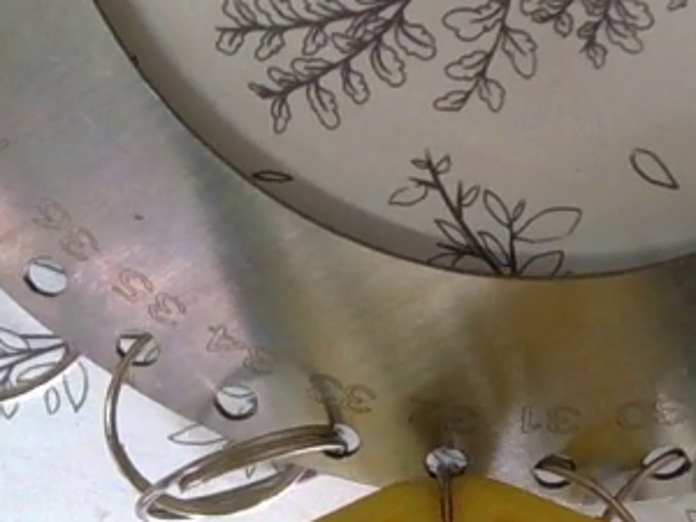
By what amount is the spot at <196, 425> deeper than the spot at <530, 142> in meters? Just the number.

0.021

Compute the depth of the spot at <516, 476> in camera coordinates. Use meters. Just the number.

0.100

Please give distance of the spot at <472, 59> from the spot at <546, 479>. Use meters. Just the number.

0.047

Next, the distance between the spot at <309, 284> and the spot at <179, 226>. Use meters. Just the number.

0.014

What's the depth to the spot at <309, 284> in meters? Just the number.

0.093

Estimate the camera's range to the spot at <546, 479>. Use meters. Just the number.

0.099

Looking at this photo, what's the depth of the spot at <472, 59> in meters? Just the number.

0.083

